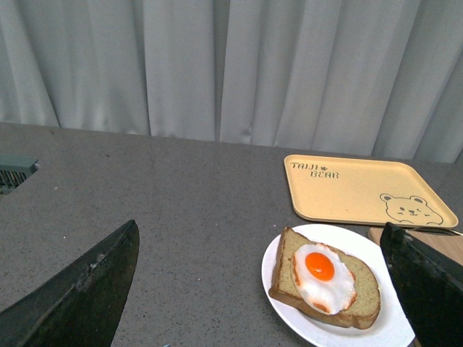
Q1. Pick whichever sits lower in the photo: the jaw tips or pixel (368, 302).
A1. pixel (368, 302)

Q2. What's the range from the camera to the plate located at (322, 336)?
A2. approximately 322mm

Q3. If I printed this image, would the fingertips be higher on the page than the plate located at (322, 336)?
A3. yes

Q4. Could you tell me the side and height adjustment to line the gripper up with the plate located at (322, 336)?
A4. right 92mm and down 249mm

